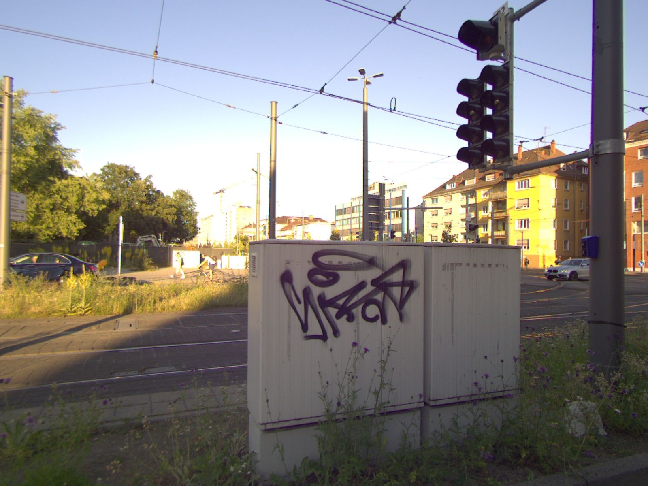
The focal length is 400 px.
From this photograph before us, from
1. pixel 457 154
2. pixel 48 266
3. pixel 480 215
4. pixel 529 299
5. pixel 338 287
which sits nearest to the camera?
pixel 338 287

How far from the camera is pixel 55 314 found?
864 centimetres

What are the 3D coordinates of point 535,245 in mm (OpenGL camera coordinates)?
(34217, -453, -66352)

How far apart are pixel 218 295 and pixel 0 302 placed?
17.2 feet

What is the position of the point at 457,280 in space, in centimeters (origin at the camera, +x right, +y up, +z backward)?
(93, -25, -284)

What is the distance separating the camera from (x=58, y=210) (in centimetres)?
4978

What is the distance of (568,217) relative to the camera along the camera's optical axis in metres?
70.3

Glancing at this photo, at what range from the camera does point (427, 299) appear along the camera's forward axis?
2740mm

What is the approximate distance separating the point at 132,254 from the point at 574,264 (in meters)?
39.3

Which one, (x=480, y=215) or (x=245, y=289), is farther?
(x=480, y=215)

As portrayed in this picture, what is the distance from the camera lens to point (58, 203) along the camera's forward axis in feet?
168

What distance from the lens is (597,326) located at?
3.81 m

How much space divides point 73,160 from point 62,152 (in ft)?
4.99

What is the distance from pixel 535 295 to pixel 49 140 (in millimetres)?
68247

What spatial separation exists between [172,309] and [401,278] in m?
8.48

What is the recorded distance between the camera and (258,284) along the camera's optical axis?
230 cm

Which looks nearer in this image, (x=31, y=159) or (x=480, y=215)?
(x=31, y=159)

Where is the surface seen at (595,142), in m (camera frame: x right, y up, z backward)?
(2.53, 0.90, -3.85)

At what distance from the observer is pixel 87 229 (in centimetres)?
7068

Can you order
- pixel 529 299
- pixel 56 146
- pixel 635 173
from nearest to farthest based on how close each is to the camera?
pixel 529 299, pixel 56 146, pixel 635 173

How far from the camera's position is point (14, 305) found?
943cm

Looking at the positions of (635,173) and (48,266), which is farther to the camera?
(635,173)

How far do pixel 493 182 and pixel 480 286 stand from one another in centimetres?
8048
